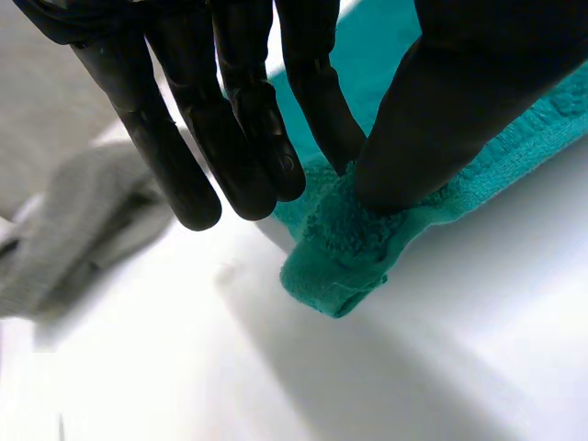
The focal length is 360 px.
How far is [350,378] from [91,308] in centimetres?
27.3

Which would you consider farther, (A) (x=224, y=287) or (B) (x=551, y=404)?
(A) (x=224, y=287)

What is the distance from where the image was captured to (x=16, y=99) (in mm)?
619

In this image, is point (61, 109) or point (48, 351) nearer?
point (48, 351)

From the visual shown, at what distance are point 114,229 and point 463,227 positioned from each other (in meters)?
0.324

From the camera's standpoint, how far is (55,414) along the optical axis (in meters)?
0.296

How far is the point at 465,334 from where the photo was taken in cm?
19.0

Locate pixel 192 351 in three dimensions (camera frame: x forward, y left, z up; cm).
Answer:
(26.9, 7.7, -9.6)

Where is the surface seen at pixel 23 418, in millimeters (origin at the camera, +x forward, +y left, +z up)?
(310, 235, -169)

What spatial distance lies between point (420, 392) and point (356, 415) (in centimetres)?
3.7

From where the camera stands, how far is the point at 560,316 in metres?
0.184

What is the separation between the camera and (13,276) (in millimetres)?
329

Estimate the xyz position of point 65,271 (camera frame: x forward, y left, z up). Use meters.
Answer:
(0.349, 0.223, -0.047)

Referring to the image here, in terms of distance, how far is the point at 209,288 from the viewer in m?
0.298

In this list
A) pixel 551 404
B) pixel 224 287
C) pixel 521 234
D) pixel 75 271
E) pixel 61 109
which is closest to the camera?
pixel 551 404

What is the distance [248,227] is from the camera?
0.318 metres

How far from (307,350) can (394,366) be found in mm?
56

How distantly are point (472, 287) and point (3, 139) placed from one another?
30.49 inches

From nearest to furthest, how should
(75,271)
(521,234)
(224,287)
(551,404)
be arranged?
(551,404), (521,234), (224,287), (75,271)

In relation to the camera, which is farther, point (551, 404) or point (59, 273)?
point (59, 273)

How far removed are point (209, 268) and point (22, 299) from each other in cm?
18.8

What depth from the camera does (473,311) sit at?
0.195m

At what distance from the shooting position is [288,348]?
234 mm
